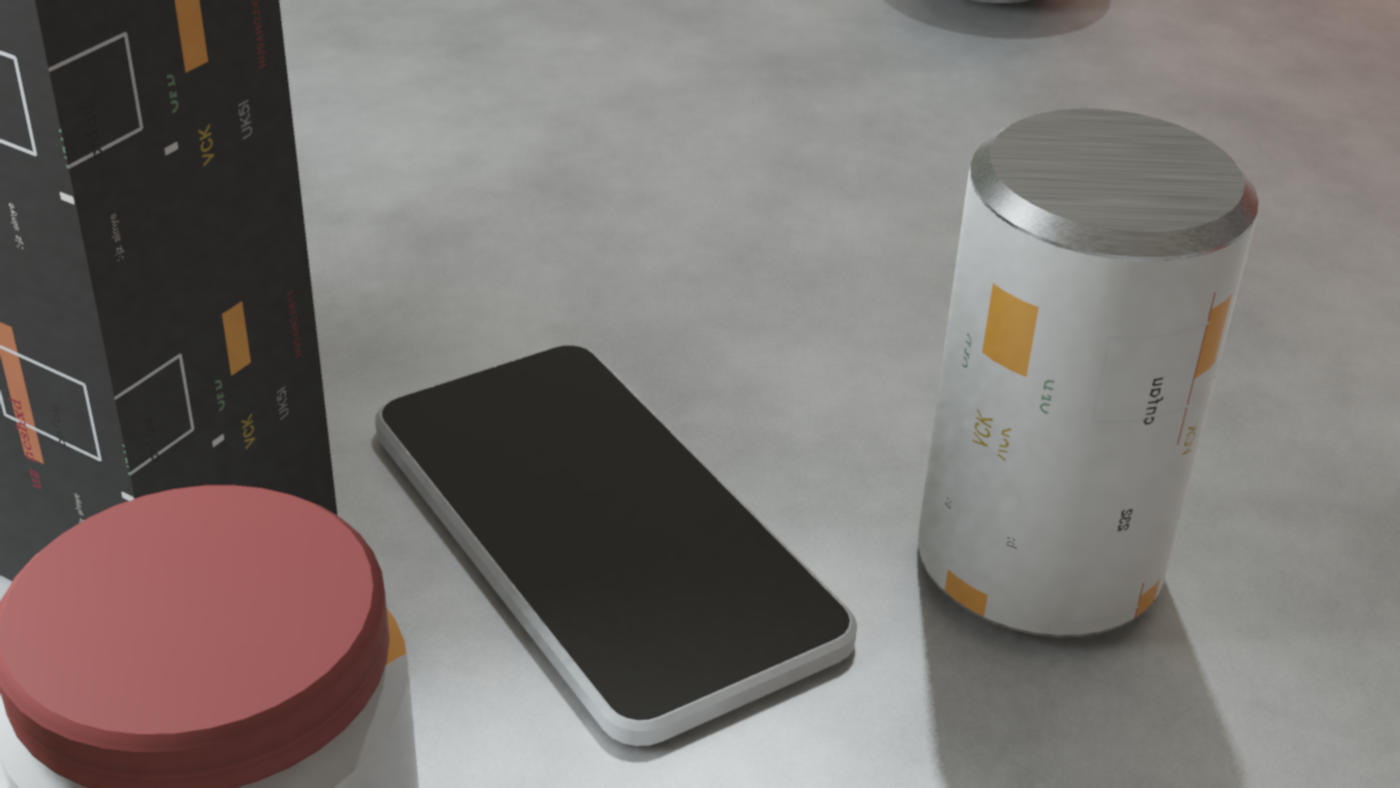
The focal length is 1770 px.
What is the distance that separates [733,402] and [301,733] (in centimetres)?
26.0

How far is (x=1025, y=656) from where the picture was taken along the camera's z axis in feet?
1.482

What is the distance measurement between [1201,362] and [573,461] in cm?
17.6

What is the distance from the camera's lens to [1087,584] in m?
0.442

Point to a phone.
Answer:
[614,543]

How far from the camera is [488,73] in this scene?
0.707 meters

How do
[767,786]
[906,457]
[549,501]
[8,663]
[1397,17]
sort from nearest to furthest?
[8,663] < [767,786] < [549,501] < [906,457] < [1397,17]

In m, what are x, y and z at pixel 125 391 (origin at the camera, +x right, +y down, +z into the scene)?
(-0.127, -0.001, 0.392)

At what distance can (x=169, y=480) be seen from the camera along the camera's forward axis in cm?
41.5

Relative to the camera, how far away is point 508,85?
699 mm

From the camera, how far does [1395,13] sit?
2.575 feet

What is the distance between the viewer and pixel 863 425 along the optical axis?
1.732 feet

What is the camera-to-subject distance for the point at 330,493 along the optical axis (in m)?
0.475

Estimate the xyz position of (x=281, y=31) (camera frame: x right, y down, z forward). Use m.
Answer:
(-0.094, -0.081, 0.397)

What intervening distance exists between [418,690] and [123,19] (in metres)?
0.174

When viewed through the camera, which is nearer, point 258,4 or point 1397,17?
point 258,4

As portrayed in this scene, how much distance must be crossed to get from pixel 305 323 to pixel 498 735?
0.368 ft

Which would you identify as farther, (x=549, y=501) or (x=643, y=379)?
(x=643, y=379)
